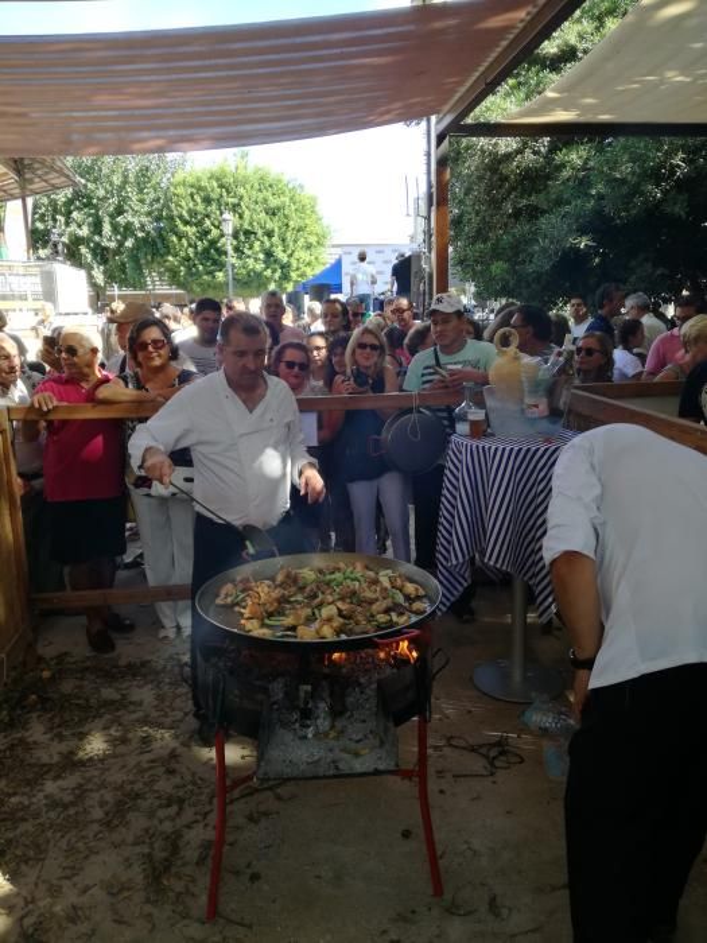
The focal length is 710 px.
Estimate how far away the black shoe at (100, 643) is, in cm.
439.8
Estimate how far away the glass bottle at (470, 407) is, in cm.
366.4
